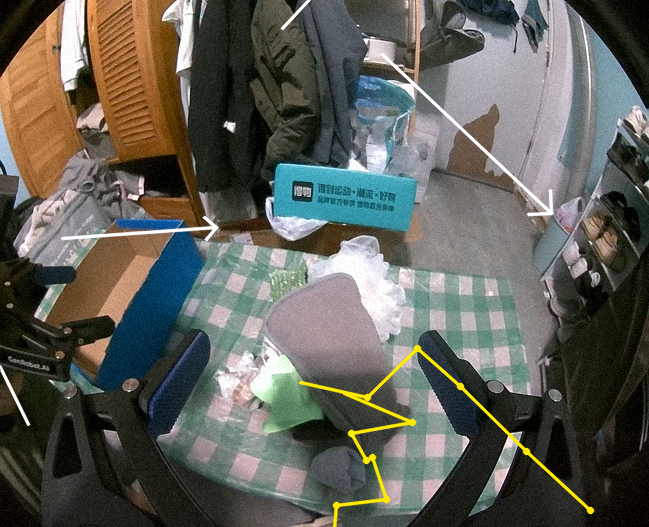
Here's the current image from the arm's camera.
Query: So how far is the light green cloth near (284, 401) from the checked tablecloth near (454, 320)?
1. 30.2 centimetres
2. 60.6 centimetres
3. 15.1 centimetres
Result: 1
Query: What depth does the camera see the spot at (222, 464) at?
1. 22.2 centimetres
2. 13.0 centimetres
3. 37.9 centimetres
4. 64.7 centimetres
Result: 1
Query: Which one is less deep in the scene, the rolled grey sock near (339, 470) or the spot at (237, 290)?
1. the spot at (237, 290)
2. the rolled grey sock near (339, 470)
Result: 2
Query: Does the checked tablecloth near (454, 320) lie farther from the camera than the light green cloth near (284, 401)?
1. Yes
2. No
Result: 1
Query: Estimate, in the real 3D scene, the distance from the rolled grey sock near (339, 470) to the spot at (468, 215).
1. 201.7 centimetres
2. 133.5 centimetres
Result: 2
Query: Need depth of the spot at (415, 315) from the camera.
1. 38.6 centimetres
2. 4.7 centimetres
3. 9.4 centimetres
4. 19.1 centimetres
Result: 1
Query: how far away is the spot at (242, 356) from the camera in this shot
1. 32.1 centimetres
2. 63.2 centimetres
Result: 1
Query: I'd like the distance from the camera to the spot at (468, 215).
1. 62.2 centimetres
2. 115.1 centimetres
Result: 2
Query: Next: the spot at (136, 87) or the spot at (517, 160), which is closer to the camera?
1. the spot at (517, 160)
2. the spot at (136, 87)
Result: 2
